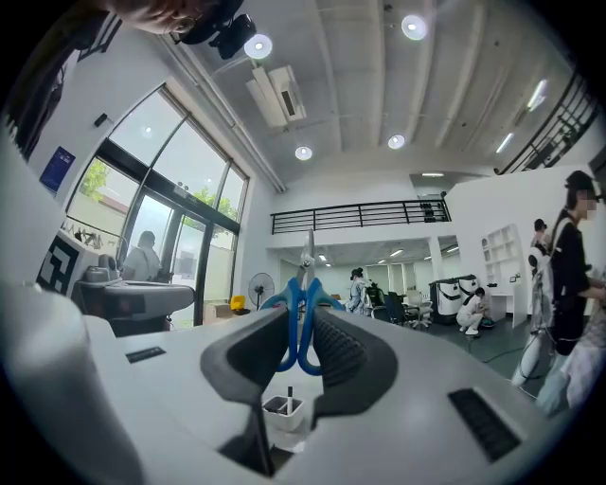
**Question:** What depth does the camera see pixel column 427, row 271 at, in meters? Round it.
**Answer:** 6.49 meters

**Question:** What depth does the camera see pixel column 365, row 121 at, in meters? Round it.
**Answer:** 3.61 meters

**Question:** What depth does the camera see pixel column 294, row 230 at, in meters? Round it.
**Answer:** 4.71 meters

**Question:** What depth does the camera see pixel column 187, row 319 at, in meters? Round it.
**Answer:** 1.96 meters

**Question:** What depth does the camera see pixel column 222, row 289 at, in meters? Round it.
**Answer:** 2.98 meters

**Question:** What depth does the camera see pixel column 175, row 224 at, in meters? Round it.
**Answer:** 2.00 meters

